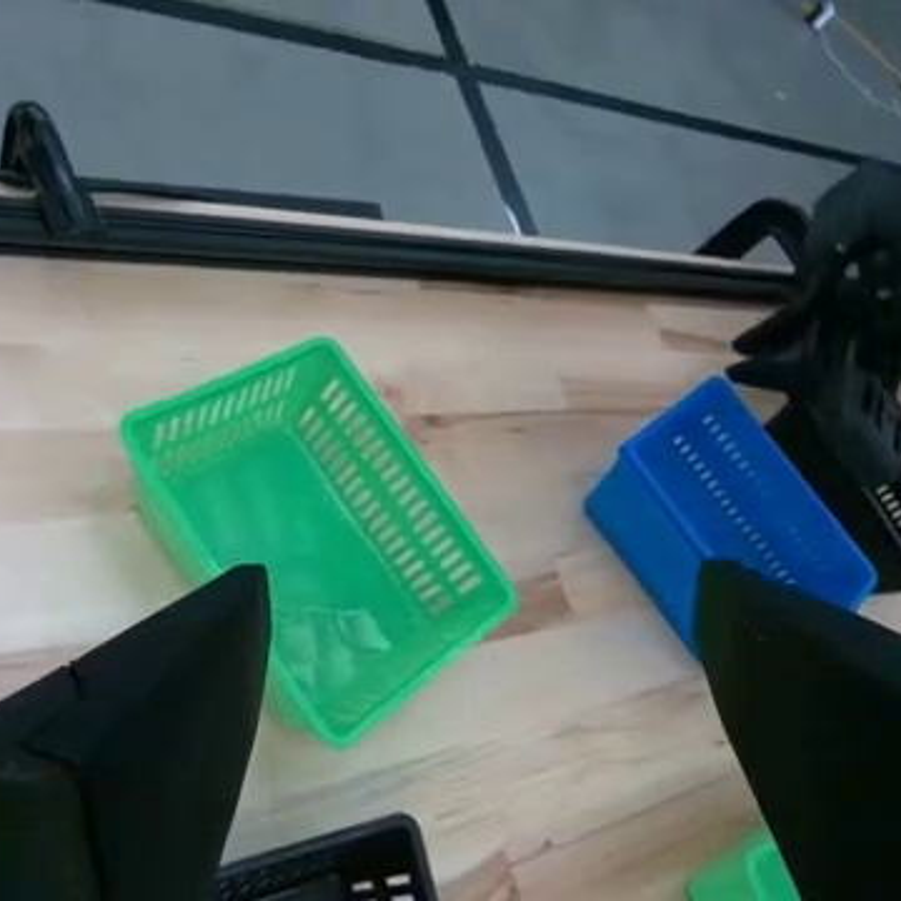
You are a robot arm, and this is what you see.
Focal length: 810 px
Input: sideways offset the black basket @ [364, 862] vs gripper
Answer in a sentence.
Output: With respect to the gripper tips, the lateral displacement of the black basket @ [364, 862] is 2.8 cm left.
Input: For this frame, decide whether the end effector is aligned with the green basket @ [286, 484] to within 5 cm. Reply YES or NO.
Output: NO
Input: How far off is the blue basket @ [704, 496] from the hand's fingertips? Answer in a sentence.
Output: Distance from the claw tips to the blue basket @ [704, 496] is estimated at 44.2 cm.
Input: Estimate the vertical offset, in the tool frame, from the end-effector axis to the black basket @ [364, 862]. Answer in a sentence.
Output: Viewed through the wrist-mounted camera, the black basket @ [364, 862] is displaced vertically from the gripper's boresight by 19.4 cm down.
Input: The black basket @ [364, 862] — depth? Answer in a sentence.
Output: From the lens, the black basket @ [364, 862] is about 30.8 cm away.
